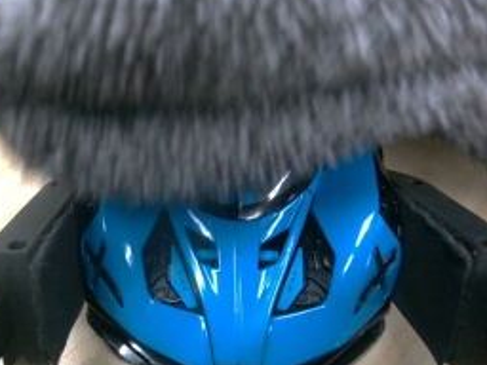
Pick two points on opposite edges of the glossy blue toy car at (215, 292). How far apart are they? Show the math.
Physical span: about 5.9 cm
Edge pixels: (91, 315), (398, 260)
Span in pixels = sqrt((398 - 91)^2 + (315 - 260)^2) = 312 px
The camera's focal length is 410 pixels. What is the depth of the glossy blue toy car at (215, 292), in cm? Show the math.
Depth = focal length * physical span / span in pixels = 410 * 5.9 / 312 = 7.8 cm
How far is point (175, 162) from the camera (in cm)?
6.6
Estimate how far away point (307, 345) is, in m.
0.071
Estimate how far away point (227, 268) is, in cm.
7.4
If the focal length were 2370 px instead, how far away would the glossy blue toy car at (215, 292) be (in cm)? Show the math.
Depth = focal length * physical span / span in pixels = 2370 * 5.9 / 312 = 44.8 cm
